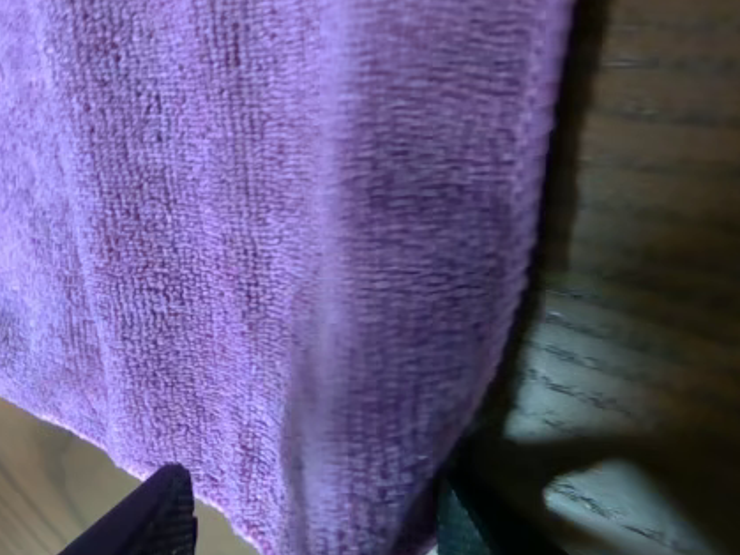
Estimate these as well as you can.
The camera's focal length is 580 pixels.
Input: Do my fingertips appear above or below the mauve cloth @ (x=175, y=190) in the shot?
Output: In the shot, the fingertips are below the mauve cloth @ (x=175, y=190).
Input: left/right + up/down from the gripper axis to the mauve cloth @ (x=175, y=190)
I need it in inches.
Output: The gripper should go 1.1 in left and 1.7 in up.
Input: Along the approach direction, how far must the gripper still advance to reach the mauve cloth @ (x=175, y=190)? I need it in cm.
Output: Something like 4.6 cm.
